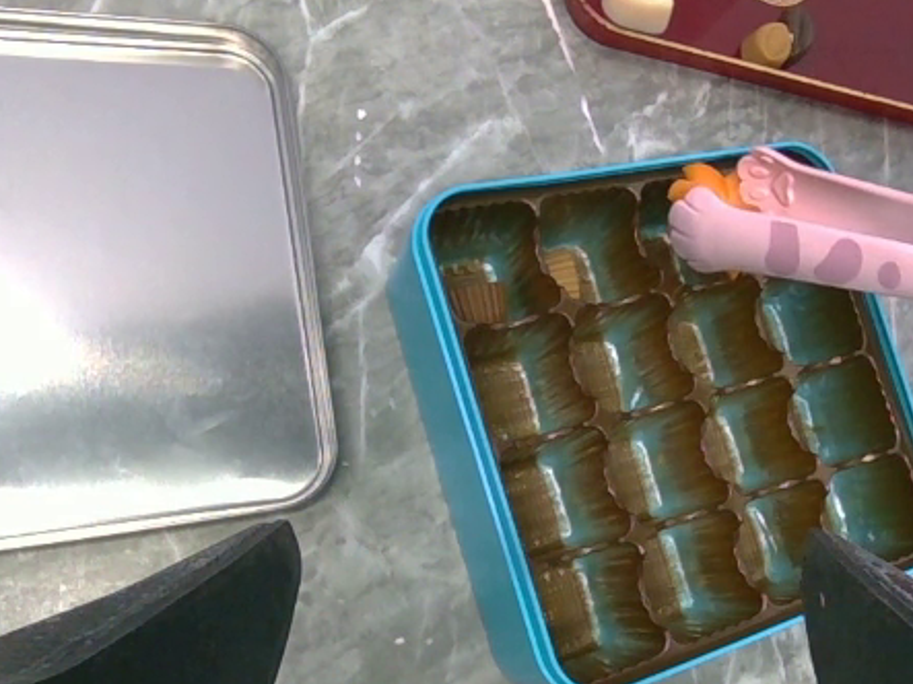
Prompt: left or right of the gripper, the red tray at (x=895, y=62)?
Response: right

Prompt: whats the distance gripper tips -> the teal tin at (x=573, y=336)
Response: 21.1 centimeters

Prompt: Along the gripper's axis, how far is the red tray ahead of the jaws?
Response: 38.1 centimeters

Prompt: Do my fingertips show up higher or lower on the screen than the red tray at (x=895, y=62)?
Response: lower

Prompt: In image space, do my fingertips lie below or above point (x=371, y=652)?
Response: above

